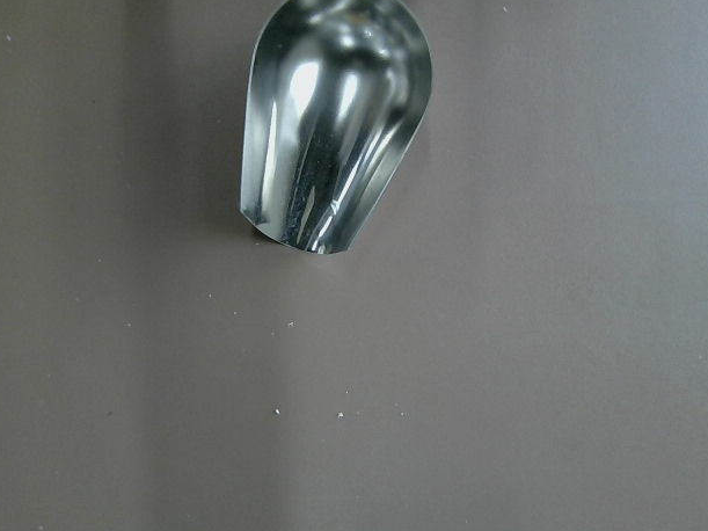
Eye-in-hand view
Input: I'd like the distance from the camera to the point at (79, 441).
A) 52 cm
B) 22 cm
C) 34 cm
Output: C
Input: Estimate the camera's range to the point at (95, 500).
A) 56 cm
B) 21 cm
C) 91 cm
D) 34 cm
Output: D
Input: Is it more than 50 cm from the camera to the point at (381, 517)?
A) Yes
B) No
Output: B
